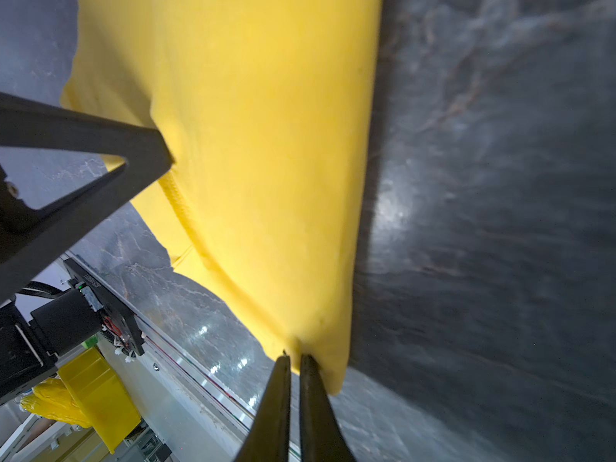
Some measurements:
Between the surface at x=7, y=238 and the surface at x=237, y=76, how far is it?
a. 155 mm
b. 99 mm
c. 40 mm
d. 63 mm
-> b
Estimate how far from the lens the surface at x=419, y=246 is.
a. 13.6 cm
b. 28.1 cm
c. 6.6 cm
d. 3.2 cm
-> c
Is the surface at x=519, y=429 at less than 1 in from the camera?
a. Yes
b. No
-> b
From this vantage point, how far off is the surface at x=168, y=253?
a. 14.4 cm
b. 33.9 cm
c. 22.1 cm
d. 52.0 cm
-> a
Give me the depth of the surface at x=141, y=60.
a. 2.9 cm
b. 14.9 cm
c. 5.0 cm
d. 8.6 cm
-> d
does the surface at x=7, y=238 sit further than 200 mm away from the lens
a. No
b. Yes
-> a
